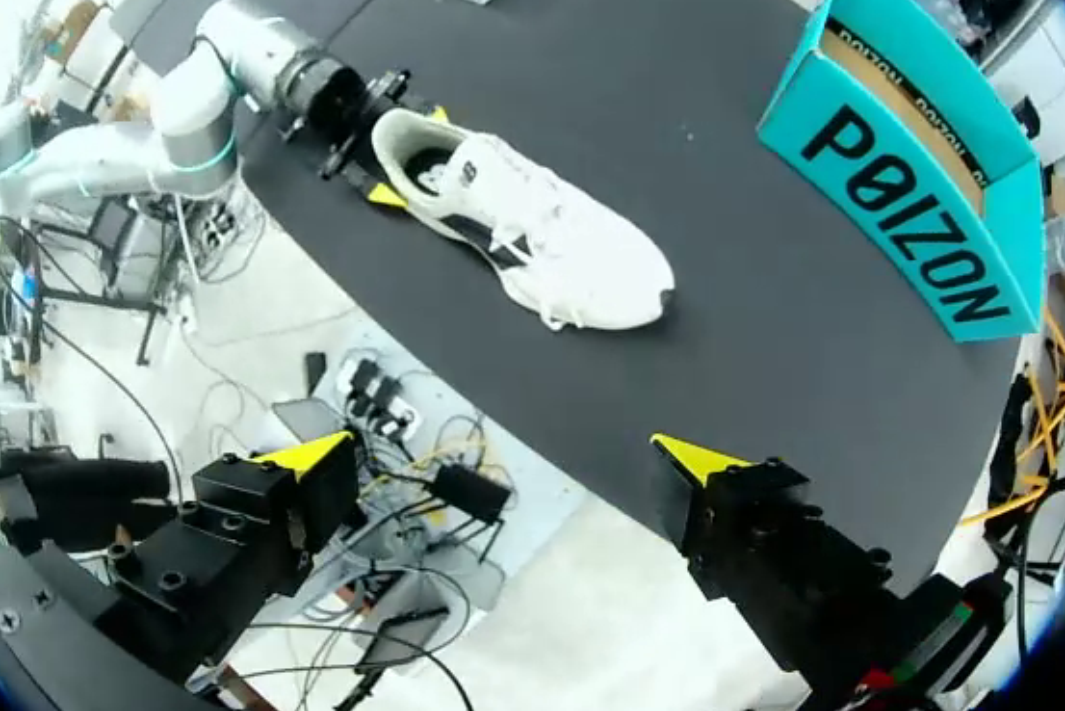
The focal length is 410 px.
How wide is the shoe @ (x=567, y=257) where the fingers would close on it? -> Approx. 9.2 cm.
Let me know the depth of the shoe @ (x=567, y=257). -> Approx. 31.4 cm.
